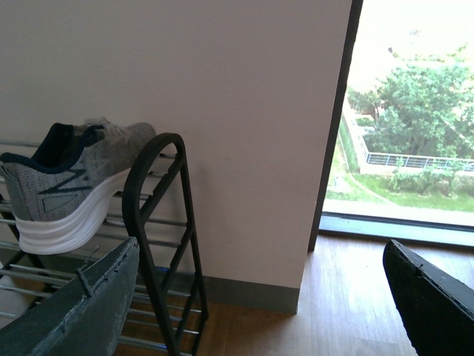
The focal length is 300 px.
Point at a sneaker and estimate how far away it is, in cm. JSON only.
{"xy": [61, 188], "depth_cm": 30.5}
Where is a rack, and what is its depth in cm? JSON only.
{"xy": [158, 308], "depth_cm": 46.3}
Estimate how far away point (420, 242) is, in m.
1.042
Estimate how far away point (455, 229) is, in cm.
106.0
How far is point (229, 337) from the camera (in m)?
0.762
